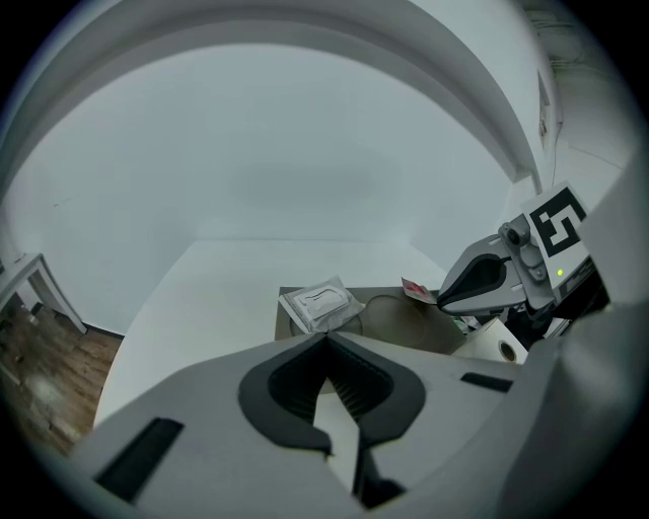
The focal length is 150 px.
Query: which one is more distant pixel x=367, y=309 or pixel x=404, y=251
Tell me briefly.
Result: Probably pixel x=404, y=251.
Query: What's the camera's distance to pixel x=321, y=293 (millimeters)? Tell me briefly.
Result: The depth is 177 mm.
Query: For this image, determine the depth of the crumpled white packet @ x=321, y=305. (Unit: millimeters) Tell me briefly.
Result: It's roughly 158 mm from the lens.
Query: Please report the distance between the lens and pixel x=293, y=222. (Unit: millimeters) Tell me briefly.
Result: It's roughly 452 mm from the lens.
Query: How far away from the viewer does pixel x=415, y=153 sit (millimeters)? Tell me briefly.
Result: 412 mm.
